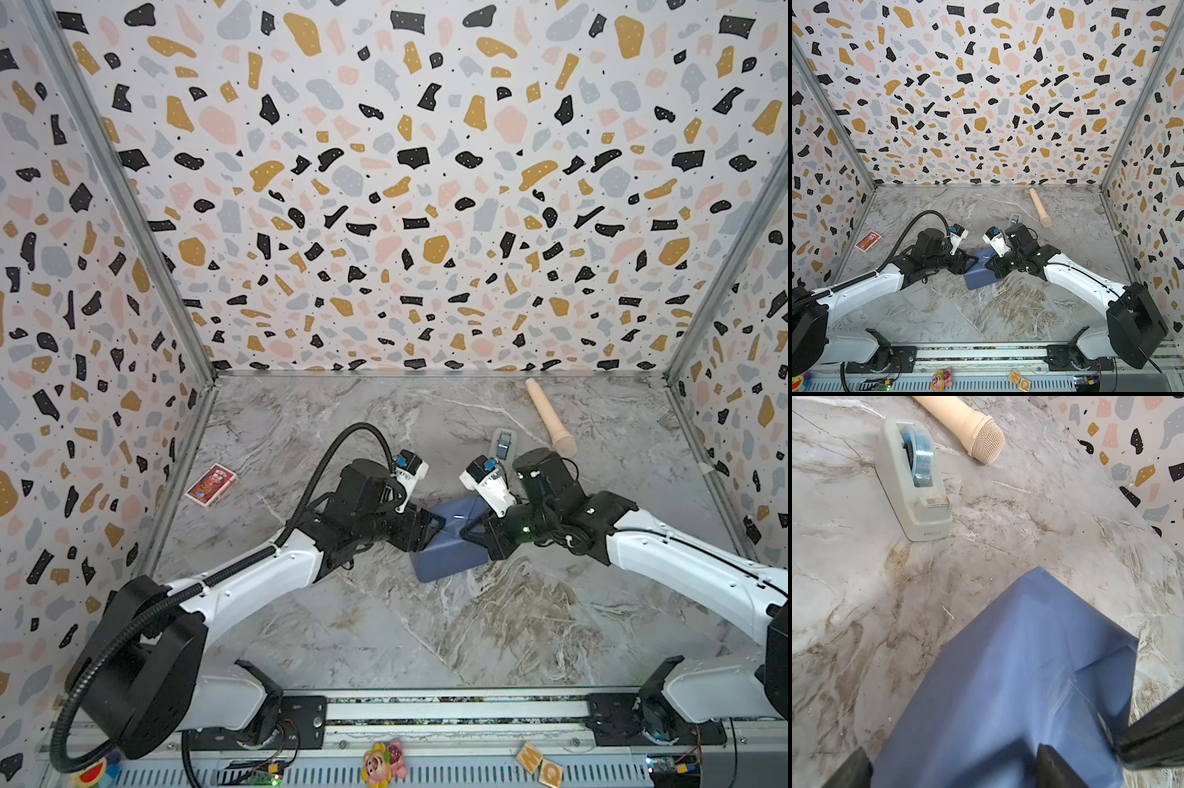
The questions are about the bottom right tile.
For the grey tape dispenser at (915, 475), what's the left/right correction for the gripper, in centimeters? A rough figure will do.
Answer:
Left: 4 centimeters
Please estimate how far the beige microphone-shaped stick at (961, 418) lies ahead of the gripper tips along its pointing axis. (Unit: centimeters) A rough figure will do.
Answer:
Approximately 35 centimeters
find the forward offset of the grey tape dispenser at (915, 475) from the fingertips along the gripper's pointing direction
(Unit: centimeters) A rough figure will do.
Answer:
Approximately 23 centimeters
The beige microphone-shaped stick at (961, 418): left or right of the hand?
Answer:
Right
